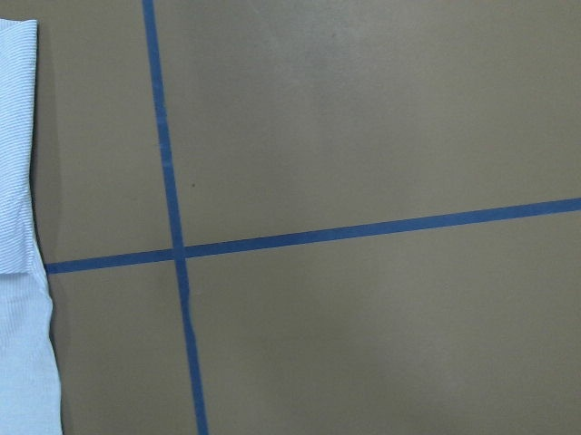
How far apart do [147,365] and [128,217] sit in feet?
0.436

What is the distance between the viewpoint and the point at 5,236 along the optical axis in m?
0.360

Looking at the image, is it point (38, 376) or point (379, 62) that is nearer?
point (379, 62)

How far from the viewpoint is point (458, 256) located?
34.8 centimetres

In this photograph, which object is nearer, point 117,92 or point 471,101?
point 471,101

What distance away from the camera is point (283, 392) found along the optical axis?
362mm

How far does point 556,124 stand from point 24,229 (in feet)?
1.503

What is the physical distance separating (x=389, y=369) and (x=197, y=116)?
27.2 cm

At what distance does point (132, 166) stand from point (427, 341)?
29.4 cm

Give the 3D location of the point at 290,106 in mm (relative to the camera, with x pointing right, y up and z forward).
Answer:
(-1, 93, 356)

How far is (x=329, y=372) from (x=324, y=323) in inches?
1.69

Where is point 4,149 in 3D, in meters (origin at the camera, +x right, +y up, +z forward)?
(-0.251, 0.058, 0.364)

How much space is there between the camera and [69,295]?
14.79 inches

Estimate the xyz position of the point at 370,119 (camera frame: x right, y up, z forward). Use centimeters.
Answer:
(6.6, 8.1, 35.1)

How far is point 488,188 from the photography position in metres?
0.345

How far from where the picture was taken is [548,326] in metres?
0.343

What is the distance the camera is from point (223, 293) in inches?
14.35

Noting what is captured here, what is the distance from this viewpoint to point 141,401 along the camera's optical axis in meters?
0.372

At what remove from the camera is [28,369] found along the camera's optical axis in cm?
37.7

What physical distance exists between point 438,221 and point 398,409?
16.2 centimetres

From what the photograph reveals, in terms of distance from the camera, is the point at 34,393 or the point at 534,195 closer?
the point at 534,195
